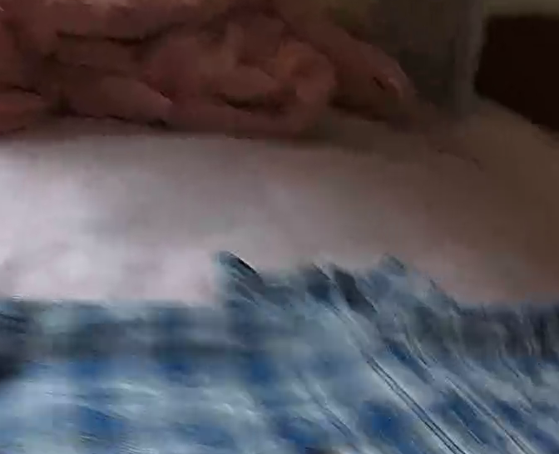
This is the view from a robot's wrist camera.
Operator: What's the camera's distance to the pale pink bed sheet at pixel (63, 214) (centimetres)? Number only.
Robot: 42.1
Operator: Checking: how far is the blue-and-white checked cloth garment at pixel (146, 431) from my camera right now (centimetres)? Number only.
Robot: 19.4
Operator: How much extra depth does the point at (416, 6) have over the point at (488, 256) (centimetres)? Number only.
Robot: 87.9
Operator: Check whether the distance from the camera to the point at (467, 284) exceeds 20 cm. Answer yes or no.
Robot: yes
